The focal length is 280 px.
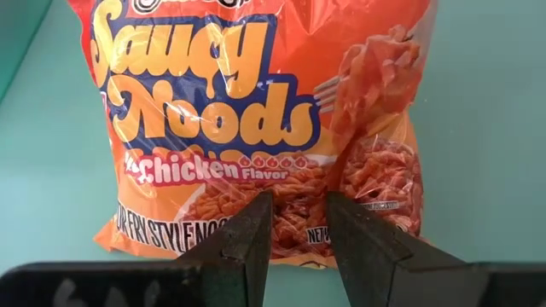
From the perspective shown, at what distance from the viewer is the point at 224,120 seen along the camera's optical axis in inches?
3.72

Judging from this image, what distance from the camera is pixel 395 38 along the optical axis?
0.089 metres

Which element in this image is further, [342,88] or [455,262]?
[342,88]

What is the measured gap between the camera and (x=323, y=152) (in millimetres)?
96

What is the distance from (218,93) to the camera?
3.63 inches

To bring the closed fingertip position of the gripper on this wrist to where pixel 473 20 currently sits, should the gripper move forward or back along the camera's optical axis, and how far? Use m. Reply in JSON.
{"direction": "forward", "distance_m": 0.035}

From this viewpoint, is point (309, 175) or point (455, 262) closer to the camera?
point (455, 262)

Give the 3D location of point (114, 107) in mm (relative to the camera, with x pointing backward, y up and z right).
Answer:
(-101, 18, -59)

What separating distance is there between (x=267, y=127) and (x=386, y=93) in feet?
0.141

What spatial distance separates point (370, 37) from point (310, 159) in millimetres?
44

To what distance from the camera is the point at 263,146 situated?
96mm

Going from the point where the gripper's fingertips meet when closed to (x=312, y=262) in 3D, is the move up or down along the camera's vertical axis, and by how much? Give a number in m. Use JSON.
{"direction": "down", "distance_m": 0.021}

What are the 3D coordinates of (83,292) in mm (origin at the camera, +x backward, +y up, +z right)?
(-36, -18, -25)

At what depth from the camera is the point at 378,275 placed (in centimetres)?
6.4

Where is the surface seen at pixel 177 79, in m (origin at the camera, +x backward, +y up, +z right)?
(-0.093, 0.026, -0.033)

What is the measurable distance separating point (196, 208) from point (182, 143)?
2.5 cm

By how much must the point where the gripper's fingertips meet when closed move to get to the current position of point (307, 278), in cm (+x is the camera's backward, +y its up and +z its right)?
(-1.2, -3.5, 0.4)

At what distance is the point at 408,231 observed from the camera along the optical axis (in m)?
0.098

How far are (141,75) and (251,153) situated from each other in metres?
0.046

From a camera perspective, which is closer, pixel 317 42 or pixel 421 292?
pixel 421 292

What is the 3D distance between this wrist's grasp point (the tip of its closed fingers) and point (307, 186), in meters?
0.013

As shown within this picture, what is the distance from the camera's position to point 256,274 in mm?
71

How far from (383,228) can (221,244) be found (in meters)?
0.043

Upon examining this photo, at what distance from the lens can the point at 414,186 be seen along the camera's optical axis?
9.9 cm

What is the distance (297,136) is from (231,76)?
0.096 feet
